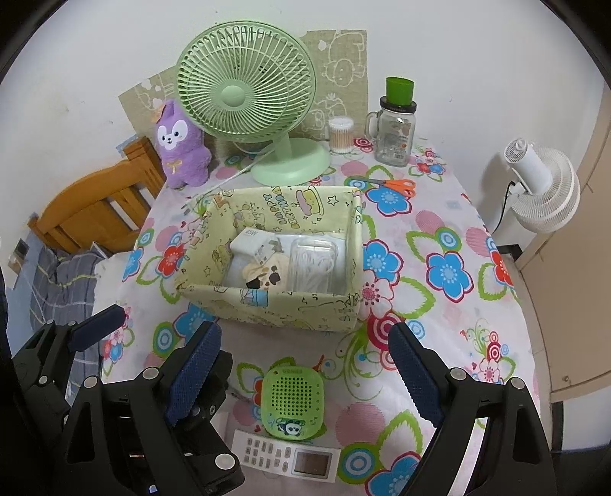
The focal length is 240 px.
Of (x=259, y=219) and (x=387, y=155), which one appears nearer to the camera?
(x=259, y=219)

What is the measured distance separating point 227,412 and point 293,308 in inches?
6.63

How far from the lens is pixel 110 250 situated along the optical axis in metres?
0.780

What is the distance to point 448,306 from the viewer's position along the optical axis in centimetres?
27.4

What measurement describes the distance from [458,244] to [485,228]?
8.9 cm

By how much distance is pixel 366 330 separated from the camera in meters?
0.278

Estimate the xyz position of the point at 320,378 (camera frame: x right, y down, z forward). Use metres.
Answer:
(0.019, 0.135, 0.246)

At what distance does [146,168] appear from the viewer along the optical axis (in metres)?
0.498

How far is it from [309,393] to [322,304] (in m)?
0.117

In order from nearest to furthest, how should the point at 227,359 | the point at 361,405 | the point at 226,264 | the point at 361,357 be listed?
the point at 227,359 < the point at 361,405 < the point at 361,357 < the point at 226,264

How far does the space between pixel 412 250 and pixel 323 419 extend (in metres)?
0.265

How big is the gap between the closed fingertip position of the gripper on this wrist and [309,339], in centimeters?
16.3

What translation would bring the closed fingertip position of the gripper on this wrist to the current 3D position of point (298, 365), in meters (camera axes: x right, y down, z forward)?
(-0.008, 0.089, 0.136)

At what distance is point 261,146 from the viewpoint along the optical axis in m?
0.545

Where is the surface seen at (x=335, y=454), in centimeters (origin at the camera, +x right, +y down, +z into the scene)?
(3.4, 20.5, 18.5)

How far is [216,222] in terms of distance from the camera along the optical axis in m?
0.305

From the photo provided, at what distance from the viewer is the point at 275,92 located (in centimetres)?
24.8

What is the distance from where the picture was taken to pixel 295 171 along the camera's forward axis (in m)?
0.441

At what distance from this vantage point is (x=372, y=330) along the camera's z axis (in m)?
0.277

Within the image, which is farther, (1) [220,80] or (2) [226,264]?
(2) [226,264]

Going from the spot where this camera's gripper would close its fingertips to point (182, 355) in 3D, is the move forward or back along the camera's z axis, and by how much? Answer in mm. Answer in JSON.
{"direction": "back", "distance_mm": 49}

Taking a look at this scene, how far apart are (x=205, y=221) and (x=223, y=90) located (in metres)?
0.184

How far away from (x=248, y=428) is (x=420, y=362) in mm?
248

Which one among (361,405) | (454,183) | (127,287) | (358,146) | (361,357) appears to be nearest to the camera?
(361,405)

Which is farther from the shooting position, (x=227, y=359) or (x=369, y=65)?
(x=369, y=65)

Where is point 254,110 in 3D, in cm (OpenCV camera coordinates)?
(-6.9, -21.1, 27.6)

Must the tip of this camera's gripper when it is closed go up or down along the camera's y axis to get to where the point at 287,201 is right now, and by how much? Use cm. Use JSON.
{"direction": "up", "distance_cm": 11.6}
